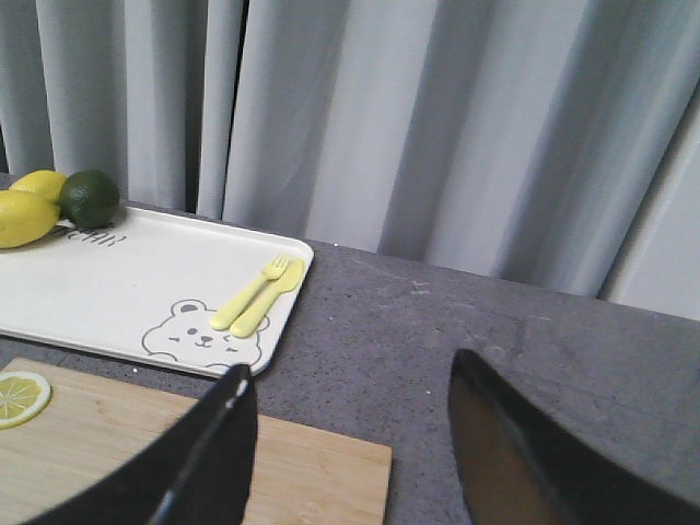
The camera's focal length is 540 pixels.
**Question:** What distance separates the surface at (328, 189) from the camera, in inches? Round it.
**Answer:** 29 inches

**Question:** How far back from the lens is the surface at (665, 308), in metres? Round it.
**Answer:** 0.70 metres

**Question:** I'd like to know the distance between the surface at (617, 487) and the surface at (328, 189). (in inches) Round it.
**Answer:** 27 inches

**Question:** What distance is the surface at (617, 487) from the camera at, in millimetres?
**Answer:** 66 millimetres

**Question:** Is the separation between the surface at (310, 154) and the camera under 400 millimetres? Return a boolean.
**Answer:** false

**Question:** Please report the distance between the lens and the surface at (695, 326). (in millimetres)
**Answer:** 686 millimetres

